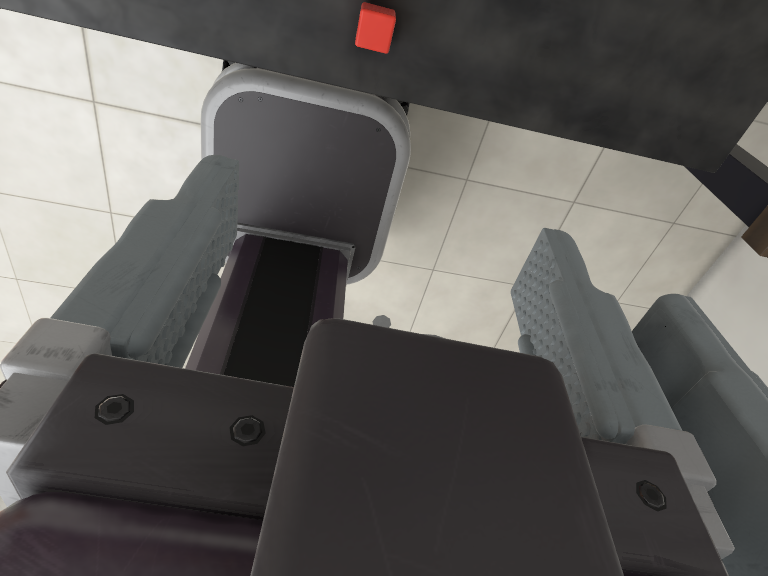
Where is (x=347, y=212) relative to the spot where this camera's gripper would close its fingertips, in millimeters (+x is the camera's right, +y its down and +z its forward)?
(-78, -140, 861)

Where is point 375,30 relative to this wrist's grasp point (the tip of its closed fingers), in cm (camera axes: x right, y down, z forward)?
(-0.7, -15.6, 17.1)

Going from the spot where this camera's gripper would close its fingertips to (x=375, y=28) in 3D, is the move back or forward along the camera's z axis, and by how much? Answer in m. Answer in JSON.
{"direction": "forward", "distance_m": 0.170}

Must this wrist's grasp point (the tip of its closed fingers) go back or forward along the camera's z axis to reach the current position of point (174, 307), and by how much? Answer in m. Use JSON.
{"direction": "back", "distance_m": 0.049}

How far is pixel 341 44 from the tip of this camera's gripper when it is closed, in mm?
257

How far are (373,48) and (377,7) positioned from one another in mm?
27

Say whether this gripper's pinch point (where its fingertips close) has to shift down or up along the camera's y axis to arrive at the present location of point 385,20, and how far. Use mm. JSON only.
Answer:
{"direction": "up", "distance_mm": 160}

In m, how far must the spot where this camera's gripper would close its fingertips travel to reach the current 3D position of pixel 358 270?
0.963

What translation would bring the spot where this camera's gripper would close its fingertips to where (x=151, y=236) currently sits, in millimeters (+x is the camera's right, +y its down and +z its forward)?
(-52, 7, -50)

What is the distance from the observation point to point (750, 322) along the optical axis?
4.196 feet

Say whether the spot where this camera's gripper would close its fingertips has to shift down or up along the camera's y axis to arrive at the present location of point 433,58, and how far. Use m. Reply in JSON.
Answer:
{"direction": "up", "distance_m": 0.153}

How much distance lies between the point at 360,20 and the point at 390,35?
22 mm

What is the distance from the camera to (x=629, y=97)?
382mm

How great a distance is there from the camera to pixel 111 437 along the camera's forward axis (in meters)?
0.062

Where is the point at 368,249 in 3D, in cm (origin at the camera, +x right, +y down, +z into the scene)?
(-3.5, -8.6, 108.0)

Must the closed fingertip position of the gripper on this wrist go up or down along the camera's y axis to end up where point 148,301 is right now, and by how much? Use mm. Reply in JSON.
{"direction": "down", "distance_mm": 21}

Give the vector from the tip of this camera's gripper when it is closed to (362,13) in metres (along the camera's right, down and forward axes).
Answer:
(-0.015, -0.164, 0.164)

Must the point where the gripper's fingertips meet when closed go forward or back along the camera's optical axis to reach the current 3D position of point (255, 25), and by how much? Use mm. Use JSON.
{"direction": "forward", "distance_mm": 190}

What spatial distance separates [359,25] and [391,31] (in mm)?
22

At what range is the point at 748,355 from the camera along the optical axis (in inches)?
49.95
